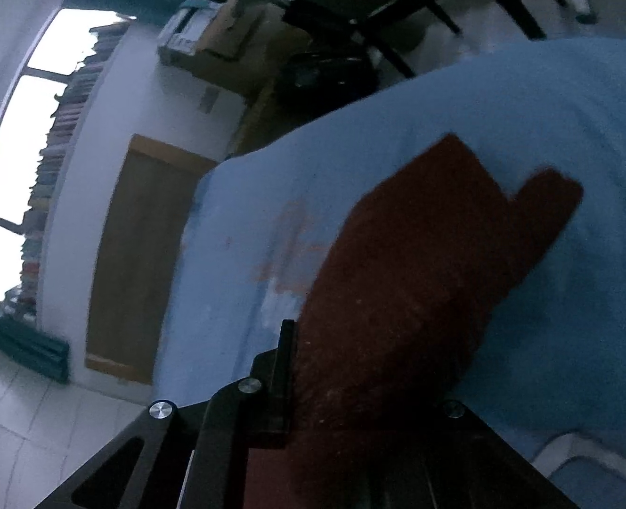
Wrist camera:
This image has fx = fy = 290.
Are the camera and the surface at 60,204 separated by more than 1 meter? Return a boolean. true
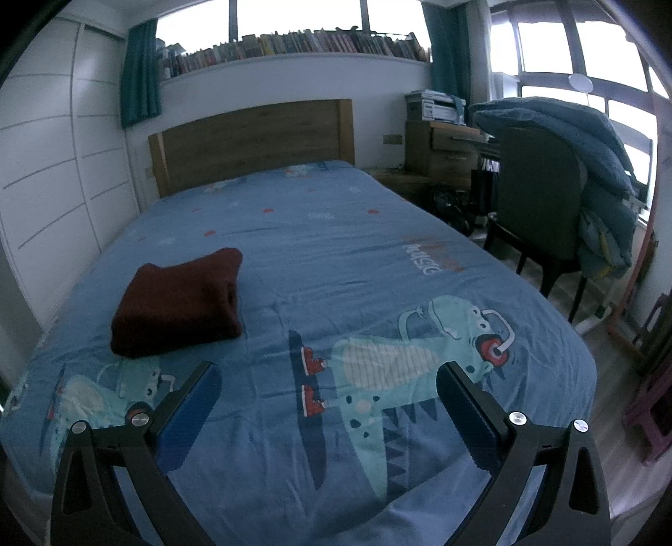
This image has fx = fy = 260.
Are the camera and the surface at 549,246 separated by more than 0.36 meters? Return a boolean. true
